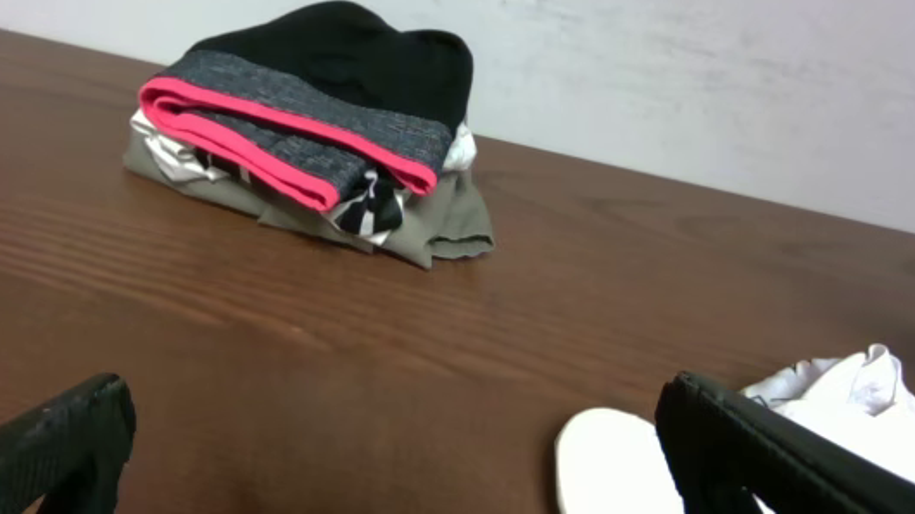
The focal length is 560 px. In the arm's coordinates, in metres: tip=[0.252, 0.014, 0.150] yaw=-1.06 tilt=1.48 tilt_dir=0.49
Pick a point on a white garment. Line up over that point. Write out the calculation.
White garment: pixel (846, 399)
Going straight down, the gripper lands: below the image
Error right in the image ~ 0.275 m
Error up in the image ~ 0.138 m
Image right, in the arm's axes = (cos(yaw), sin(yaw)) = (cos(-1.06), sin(-1.06)) = (0.489, -0.872)
Image up, in the arm's axes = (-sin(yaw), cos(yaw)) = (0.872, 0.489)
Move = error right * image right + error up * image up = 0.275 * (0.489, -0.872) + 0.138 * (0.872, 0.489) = (0.255, -0.172) m
Target = tip + move = (0.252, 0.014) + (0.255, -0.172) = (0.507, -0.158) m
Length of the move = sqrt(0.255**2 + (-0.172)**2) = 0.308 m
Lined up to begin with (within 0.02 m)? 0.308 >= 0.02, so no
